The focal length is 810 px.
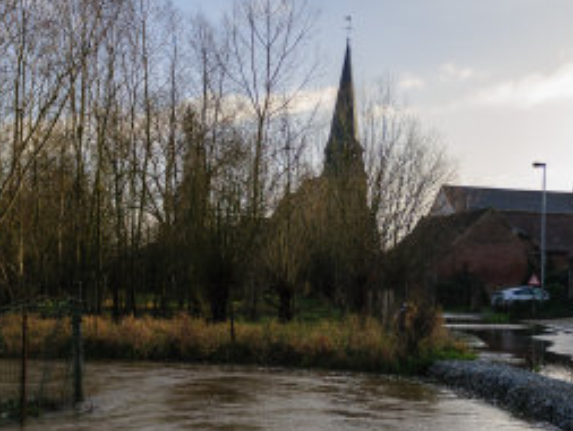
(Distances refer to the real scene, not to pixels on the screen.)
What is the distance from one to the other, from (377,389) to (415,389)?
0.73 m

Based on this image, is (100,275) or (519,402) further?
(100,275)

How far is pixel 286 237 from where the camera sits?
2677cm

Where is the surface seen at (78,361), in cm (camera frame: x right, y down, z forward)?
(-297, 211, 1168)

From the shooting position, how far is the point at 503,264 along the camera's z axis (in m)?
52.3

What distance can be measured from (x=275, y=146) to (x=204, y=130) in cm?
231

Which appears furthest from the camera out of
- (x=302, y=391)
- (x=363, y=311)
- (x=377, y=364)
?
(x=363, y=311)

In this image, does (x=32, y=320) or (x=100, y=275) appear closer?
(x=32, y=320)

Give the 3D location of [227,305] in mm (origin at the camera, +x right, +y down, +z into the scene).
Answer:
(-1840, 2871, 25682)

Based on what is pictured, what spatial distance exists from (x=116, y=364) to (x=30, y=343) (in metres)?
1.89

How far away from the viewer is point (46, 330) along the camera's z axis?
61.3 ft

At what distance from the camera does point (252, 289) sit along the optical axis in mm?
29968

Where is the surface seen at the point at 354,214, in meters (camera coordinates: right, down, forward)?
(2.22, 0.00, 26.14)

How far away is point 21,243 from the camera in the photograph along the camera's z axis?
75.6 feet

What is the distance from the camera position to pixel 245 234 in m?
24.5

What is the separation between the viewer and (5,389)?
12.7 metres

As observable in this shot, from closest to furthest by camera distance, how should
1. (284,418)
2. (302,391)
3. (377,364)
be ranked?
(284,418)
(302,391)
(377,364)

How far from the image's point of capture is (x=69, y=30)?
883 inches

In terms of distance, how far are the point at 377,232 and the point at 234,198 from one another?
15.5 ft

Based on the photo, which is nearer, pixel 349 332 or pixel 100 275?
pixel 349 332

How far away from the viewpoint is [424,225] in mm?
28138

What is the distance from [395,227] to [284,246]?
151 inches

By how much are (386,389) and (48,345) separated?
7.46 meters
